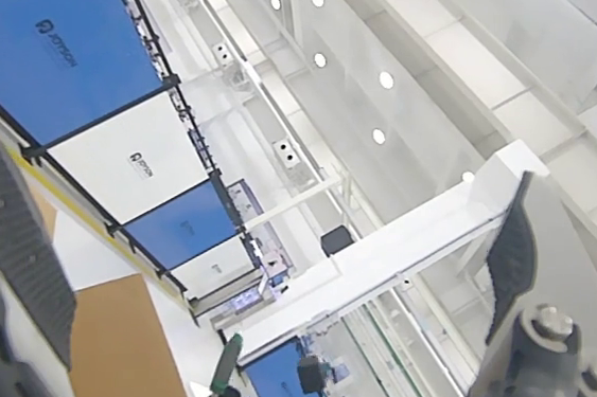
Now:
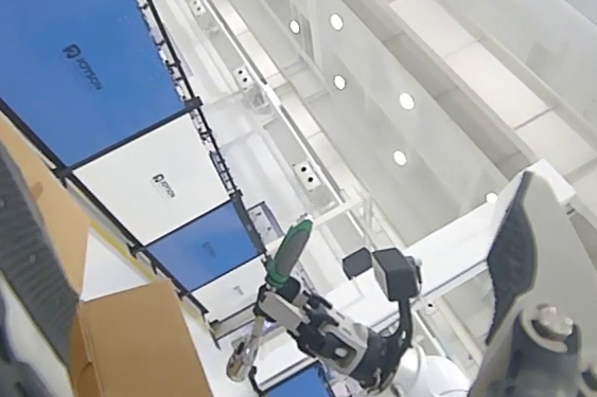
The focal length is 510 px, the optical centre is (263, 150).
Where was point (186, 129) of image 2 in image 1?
[164, 107]
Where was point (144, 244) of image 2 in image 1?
[122, 222]
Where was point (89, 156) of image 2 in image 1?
[64, 134]
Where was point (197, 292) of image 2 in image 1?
[176, 270]
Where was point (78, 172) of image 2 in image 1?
[53, 150]
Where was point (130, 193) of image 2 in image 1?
[107, 172]
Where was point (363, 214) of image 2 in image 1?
[342, 192]
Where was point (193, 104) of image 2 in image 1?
[171, 81]
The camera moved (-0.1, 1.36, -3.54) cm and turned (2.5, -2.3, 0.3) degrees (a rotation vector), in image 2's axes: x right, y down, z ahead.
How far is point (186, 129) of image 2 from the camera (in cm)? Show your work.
Match in image 1: (164, 107)
Lens distortion: small
With the camera's turn undone = (164, 107) rotated by (-2.5, 2.3, -0.3) degrees = (185, 130)
Parallax in x = 185 − 186 = -1 px, too small to triangulate
Depth ≈ 384.4 cm
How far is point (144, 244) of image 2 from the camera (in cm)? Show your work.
Match in image 1: (122, 222)
Lens distortion: small
With the camera's turn undone = (122, 222) rotated by (-2.5, 2.3, -0.3) degrees = (143, 245)
Parallax in x = 143 − 144 = -1 px, too small to triangulate
Depth ≈ 472.9 cm
